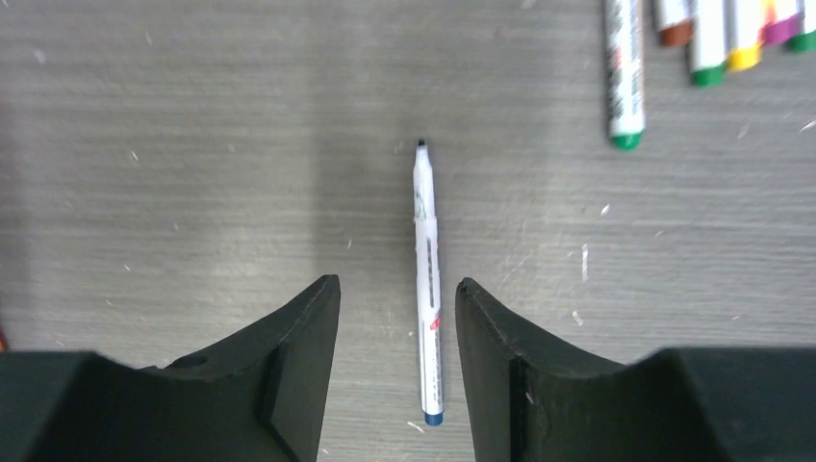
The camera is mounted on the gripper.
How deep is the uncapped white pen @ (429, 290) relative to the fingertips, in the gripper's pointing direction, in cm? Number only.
1.9

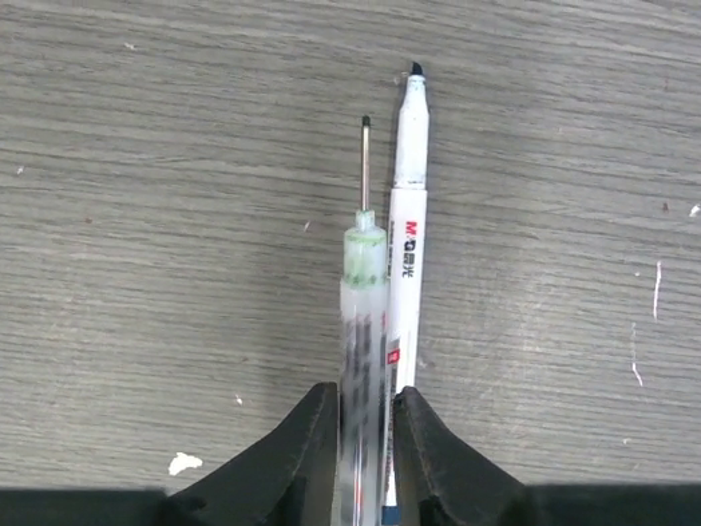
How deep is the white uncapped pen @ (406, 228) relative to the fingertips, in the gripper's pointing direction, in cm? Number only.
3.9

